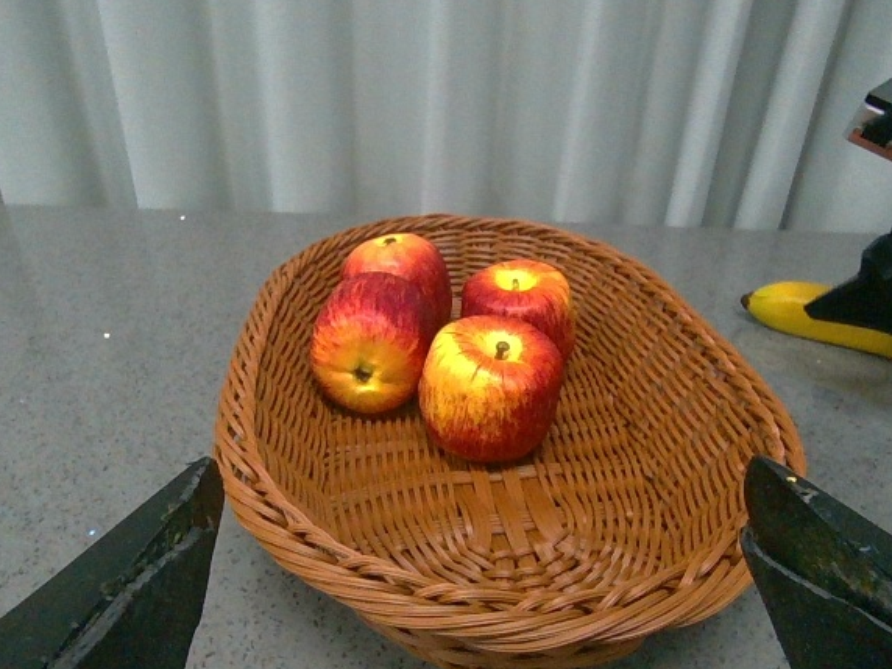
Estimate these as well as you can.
Not the length, the width: how wide is the apple at (492, 375)? No need to be exact. Reply in plain English.
Just about 64 mm.
In three-dimensional space, how far apart are the rough woven wicker basket at (530, 569) and the banana at (780, 303)? No need to be exact. Reply in plain English.
About 317 mm.
nearer the camera? the apple at (492, 375) or the banana at (780, 303)
Reply in plain English.
The closer one is the apple.
Give me the range from the camera to the rough woven wicker basket at (530, 569). No need to be exact. Reply in plain English.
Around 253 mm.
